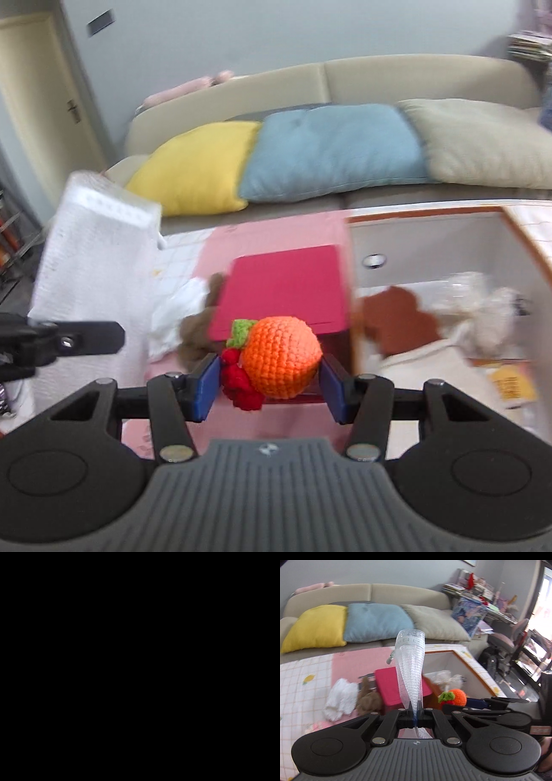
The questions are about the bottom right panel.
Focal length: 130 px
* **closest between the white cloth seen at (342, 695) and the pink-white knit seen at (319, 726):** the pink-white knit
* **the surface at (455, 719) depth (from camera):** 87 mm
* **camera-to-brown plush seen at (369, 698) distance:** 268 mm
* **range offset the surface at (452, 572) behind the surface at (318, 726):** 1018 mm
